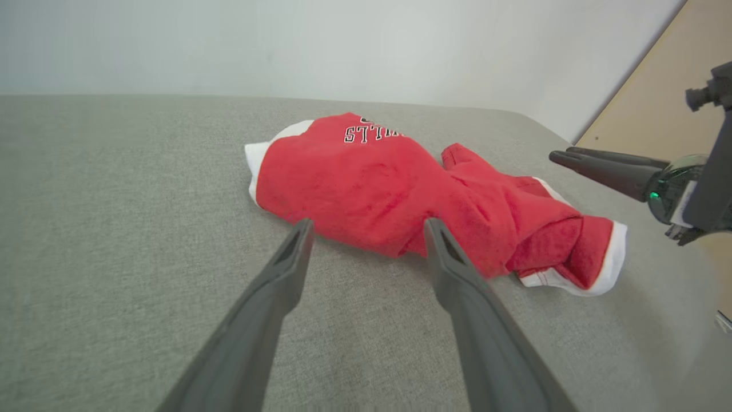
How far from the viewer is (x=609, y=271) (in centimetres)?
17.0

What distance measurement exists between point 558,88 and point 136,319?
116.5cm

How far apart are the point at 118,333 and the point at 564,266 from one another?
0.27 m

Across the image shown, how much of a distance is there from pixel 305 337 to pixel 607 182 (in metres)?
0.25

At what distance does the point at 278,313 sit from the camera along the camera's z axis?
7.5cm

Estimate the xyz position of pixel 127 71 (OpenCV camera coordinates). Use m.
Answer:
(-0.352, -0.188, 0.403)

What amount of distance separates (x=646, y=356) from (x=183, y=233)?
362 mm

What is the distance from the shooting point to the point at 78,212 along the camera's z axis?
0.16 meters

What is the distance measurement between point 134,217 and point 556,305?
0.31 m

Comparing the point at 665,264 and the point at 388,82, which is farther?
the point at 388,82

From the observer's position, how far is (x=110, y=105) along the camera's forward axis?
0.26m

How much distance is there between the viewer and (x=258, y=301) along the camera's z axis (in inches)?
2.79

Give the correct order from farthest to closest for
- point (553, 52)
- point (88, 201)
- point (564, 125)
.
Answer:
point (564, 125) > point (553, 52) > point (88, 201)

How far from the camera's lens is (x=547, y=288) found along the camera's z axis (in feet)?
0.75

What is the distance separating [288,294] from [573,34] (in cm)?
105.1

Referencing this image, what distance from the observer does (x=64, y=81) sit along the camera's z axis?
37.6cm

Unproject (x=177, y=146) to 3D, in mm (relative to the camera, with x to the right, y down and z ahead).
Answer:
(-154, -42, 230)

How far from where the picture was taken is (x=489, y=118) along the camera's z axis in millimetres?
528

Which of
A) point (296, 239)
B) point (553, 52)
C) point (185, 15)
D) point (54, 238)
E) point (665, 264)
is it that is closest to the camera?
point (296, 239)

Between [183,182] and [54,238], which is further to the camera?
[183,182]

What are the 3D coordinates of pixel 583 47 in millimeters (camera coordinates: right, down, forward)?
(675, -460, 824)

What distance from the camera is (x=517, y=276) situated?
0.737 feet

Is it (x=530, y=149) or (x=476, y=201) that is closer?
(x=476, y=201)
